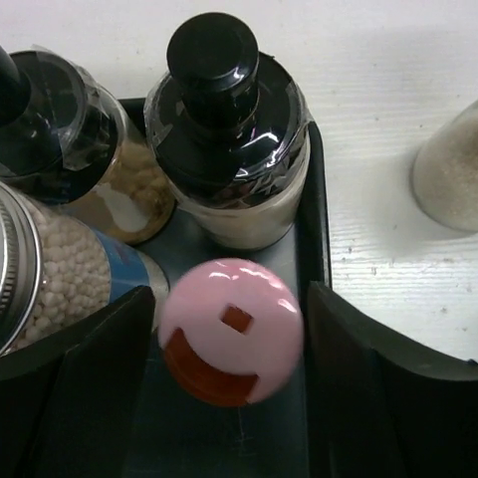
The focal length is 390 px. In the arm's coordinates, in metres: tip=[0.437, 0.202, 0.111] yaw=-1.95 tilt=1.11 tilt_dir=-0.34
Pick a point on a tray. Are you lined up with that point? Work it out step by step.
Tray: pixel (184, 437)
Going straight down, the gripper lands at: (229, 293)
Gap right in the picture ≈ -0.038 m
Gap up in the picture ≈ -0.071 m
Picture right, in the arm's axes = (cos(yaw), sin(yaw)) = (cos(-1.95), sin(-1.95)) = (-0.370, -0.929)
Picture up, in the arm's axes = (-sin(yaw), cos(yaw)) = (0.929, -0.370)
Move = gap right × picture right + gap up × picture up = -0.038 × (-0.370, -0.929) + (-0.071) × (0.929, -0.370) = (-0.052, 0.062) m
New position = tip + move = (0.437, 0.202) + (-0.052, 0.062) = (0.385, 0.264) m
Distance to move = √((-0.052)² + 0.062²) = 0.081 m
Lined up (within 0.02 m)? 0.081 ≥ 0.02, so no
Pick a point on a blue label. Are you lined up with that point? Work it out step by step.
Blue label: pixel (128, 273)
Going straight down, the gripper lands at: (229, 293)
Gap right in the picture ≈ -0.048 m
Gap up in the picture ≈ 0.012 m
Picture right, in the arm's axes = (cos(yaw), sin(yaw)) = (cos(-1.95), sin(-1.95)) = (-0.370, -0.929)
Picture up, in the arm's axes = (-sin(yaw), cos(yaw)) = (0.929, -0.370)
Move = gap right × picture right + gap up × picture up = -0.048 × (-0.370, -0.929) + 0.012 × (0.929, -0.370) = (0.029, 0.040) m
New position = tip + move = (0.437, 0.202) + (0.029, 0.040) = (0.466, 0.242) m
Distance to move = √(0.029² + 0.040²) = 0.049 m
Lined up (within 0.02 m)? 0.049 ≥ 0.02, so no
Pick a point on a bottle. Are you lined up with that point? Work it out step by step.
Bottle: pixel (228, 117)
Going straight down, the gripper lands at: (229, 293)
Gap right in the picture ≈ 0.005 m
Gap up in the picture ≈ 0.048 m
Picture right, in the arm's axes = (cos(yaw), sin(yaw)) = (cos(-1.95), sin(-1.95)) = (-0.370, -0.929)
Picture up, in the arm's axes = (-sin(yaw), cos(yaw)) = (0.929, -0.370)
Move = gap right × picture right + gap up × picture up = 0.005 × (-0.370, -0.929) + 0.048 × (0.929, -0.370) = (0.043, -0.022) m
New position = tip + move = (0.437, 0.202) + (0.043, -0.022) = (0.480, 0.180) m
Distance to move = √(0.043² + (-0.022)²) = 0.048 m
Lined up (within 0.02 m)? 0.048 ≥ 0.02, so no
